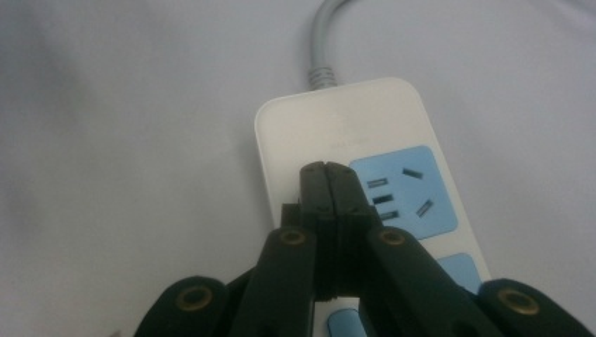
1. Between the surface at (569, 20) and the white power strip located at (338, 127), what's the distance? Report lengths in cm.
17.6 centimeters
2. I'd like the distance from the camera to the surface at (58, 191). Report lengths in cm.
13.7 centimeters
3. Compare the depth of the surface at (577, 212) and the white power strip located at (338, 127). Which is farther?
the surface at (577, 212)
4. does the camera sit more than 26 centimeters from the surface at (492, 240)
no
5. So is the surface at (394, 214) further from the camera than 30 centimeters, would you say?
no
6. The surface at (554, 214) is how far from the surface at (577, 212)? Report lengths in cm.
1.2 centimeters
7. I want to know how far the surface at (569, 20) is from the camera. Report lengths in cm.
18.3 centimeters
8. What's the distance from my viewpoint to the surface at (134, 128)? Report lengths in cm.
14.8 centimeters
